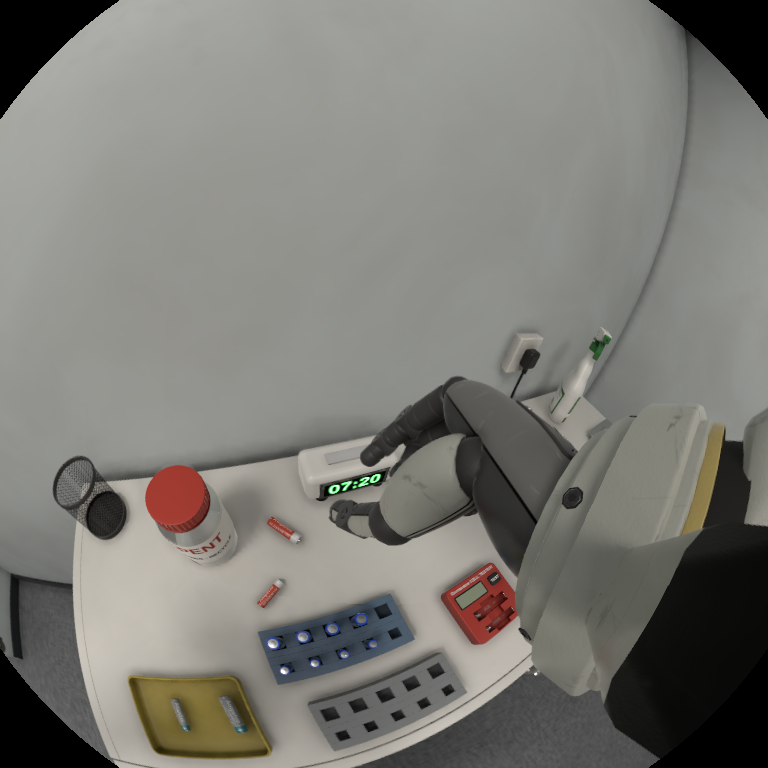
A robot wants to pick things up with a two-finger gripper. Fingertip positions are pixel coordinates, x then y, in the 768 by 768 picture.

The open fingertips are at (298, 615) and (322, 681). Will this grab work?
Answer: Yes

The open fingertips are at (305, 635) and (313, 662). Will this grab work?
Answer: No

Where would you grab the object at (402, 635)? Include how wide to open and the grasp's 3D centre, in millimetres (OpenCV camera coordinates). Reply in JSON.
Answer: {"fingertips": [[322, 608], [352, 672]], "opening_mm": 90, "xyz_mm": [-54, 293, 222]}

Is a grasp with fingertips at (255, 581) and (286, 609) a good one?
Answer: Yes

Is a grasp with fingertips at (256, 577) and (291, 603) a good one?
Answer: Yes

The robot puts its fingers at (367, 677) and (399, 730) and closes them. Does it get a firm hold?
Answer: Yes

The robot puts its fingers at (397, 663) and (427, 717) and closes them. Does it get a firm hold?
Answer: Yes

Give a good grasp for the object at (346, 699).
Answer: [[371, 673], [405, 729]]

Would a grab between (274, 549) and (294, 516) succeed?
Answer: Yes

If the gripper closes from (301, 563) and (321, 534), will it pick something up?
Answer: No

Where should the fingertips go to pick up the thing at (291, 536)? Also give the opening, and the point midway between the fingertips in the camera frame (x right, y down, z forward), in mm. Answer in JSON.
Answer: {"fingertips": [[276, 541], [291, 522]], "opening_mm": 35, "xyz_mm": [-133, 198, 323]}

